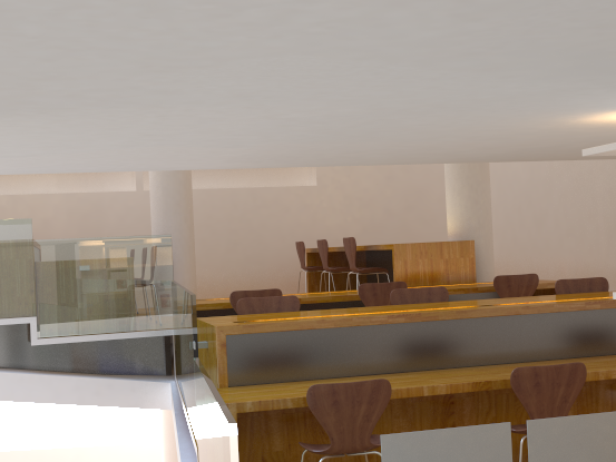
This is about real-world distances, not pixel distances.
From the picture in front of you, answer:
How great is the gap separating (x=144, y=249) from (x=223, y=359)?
3.19 metres

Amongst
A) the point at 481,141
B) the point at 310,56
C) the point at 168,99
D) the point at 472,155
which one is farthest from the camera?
the point at 472,155

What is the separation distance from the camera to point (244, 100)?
1749 millimetres

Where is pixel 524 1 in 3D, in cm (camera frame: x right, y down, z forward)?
(24, -26, 111)

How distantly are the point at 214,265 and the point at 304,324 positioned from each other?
22.5 feet

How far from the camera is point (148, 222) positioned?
460 inches

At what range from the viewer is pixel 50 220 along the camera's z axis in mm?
11419

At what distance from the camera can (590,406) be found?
5449mm

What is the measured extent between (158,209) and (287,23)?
8.84 metres

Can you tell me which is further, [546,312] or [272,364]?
[546,312]

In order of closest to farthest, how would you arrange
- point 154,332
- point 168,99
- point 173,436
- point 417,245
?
point 168,99
point 154,332
point 417,245
point 173,436

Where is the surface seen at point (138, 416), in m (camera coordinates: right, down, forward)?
(-2.00, 2.20, 11.71)

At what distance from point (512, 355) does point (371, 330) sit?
0.83 metres

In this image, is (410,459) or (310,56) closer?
(310,56)

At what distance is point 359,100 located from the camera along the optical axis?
1.81 metres

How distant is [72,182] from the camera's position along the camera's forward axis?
11702 millimetres

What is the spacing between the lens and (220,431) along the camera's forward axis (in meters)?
3.38

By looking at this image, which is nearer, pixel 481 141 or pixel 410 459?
pixel 481 141

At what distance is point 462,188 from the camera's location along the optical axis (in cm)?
925

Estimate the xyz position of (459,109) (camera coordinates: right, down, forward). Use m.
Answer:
(0.31, -0.25, 1.99)

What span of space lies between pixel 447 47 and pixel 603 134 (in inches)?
54.4

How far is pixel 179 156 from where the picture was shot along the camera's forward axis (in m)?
2.68

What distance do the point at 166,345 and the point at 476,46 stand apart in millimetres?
7183
